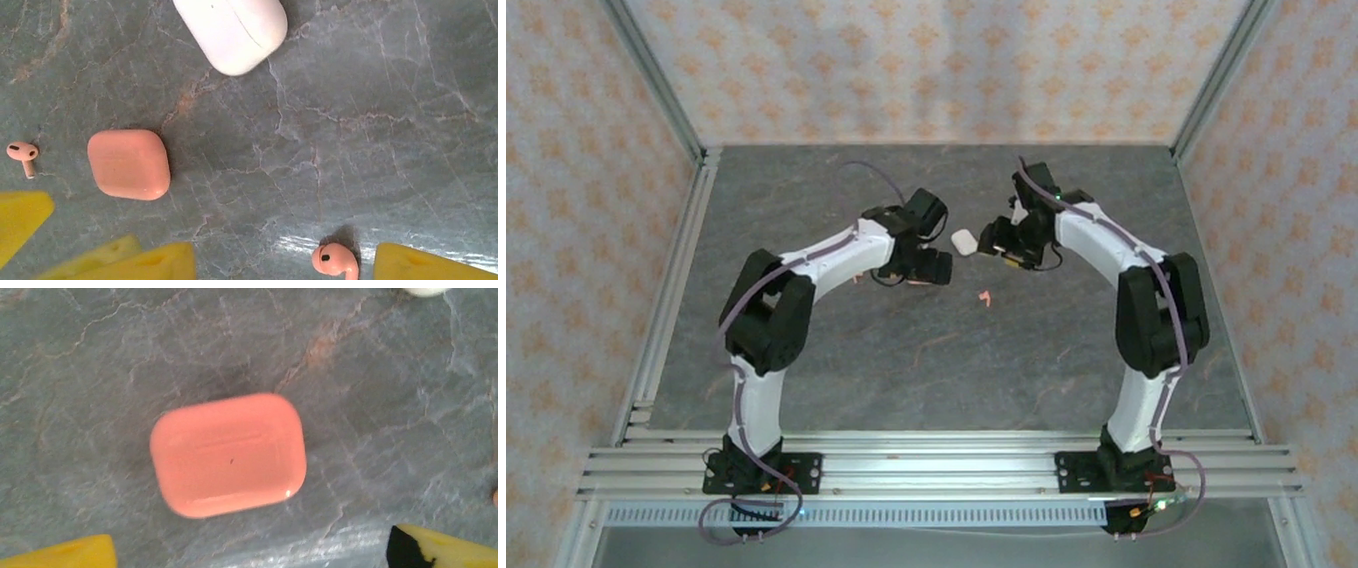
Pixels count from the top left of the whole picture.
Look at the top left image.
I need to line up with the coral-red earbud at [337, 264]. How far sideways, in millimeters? 25 millimeters right
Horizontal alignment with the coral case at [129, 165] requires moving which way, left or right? Left
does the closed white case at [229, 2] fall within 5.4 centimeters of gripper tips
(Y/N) N
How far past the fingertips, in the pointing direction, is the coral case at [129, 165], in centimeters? 10.8 centimeters
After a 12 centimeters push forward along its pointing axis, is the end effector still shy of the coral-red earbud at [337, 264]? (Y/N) N
